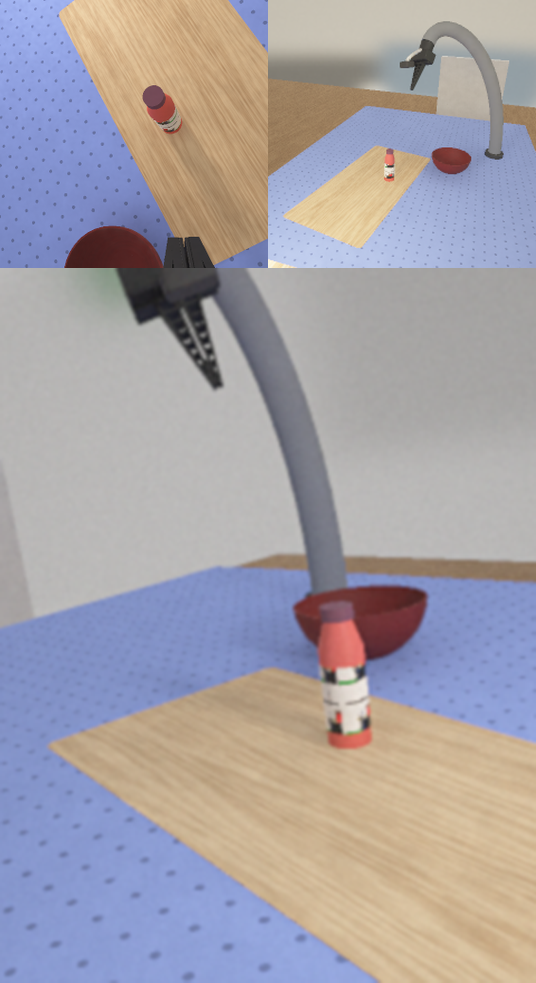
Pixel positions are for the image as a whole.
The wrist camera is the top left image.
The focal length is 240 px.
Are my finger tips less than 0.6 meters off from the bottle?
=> yep
